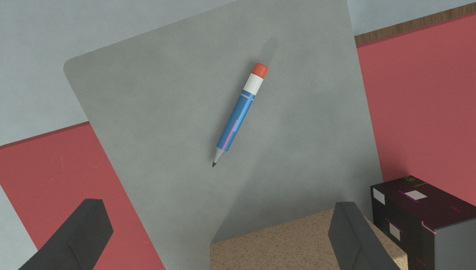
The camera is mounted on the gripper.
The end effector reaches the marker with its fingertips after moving 1 centimeter right, 0 centimeters up and 12 centimeters forward.
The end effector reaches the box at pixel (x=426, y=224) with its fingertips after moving 16 centimeters right, 7 centimeters down and 6 centimeters forward.
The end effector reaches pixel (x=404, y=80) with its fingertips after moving 17 centimeters right, 2 centimeters up and 16 centimeters forward.
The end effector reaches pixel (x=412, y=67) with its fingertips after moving 17 centimeters right, 3 centimeters up and 16 centimeters forward.
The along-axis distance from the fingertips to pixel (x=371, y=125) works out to 14 centimeters.
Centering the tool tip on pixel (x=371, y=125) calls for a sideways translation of 14 centimeters right.
